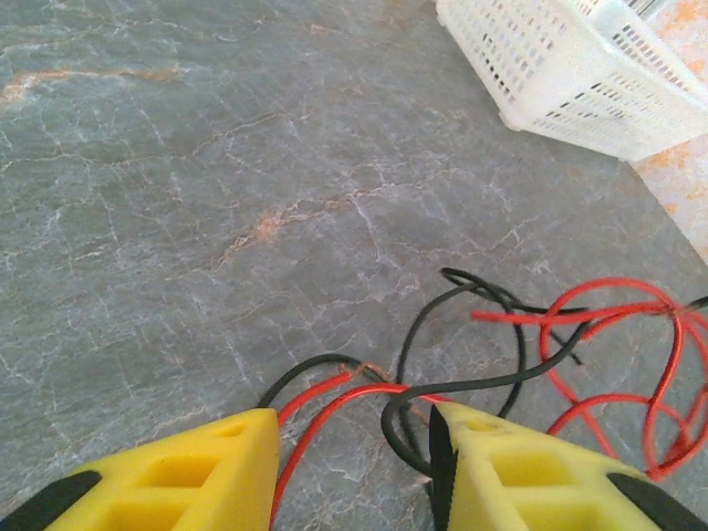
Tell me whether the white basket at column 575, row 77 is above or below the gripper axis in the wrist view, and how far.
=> Move 5.7 cm up.
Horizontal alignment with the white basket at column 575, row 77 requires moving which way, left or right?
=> That's right.
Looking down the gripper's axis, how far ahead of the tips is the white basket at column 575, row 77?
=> That'd be 31.5 cm.
